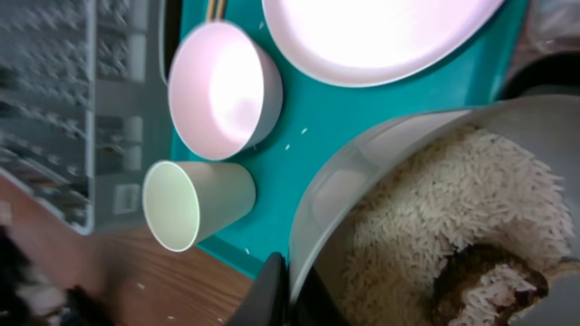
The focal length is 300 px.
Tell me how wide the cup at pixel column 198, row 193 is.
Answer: around 67 mm
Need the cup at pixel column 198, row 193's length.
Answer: around 101 mm
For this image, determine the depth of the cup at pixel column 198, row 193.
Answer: around 232 mm
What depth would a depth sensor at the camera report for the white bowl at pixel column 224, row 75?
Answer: around 296 mm
